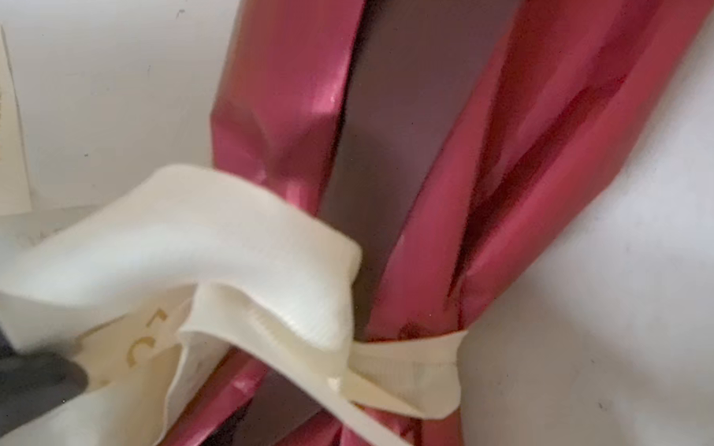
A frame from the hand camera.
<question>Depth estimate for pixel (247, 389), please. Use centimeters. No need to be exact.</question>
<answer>13 cm</answer>
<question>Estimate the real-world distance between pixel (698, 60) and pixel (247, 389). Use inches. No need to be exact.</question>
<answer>5 in</answer>
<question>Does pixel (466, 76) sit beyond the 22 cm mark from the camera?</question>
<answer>no</answer>
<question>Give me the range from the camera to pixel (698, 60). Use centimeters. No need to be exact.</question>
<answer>12 cm</answer>
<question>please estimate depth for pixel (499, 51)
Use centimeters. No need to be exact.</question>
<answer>9 cm</answer>
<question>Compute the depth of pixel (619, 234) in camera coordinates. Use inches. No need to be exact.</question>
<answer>5 in</answer>
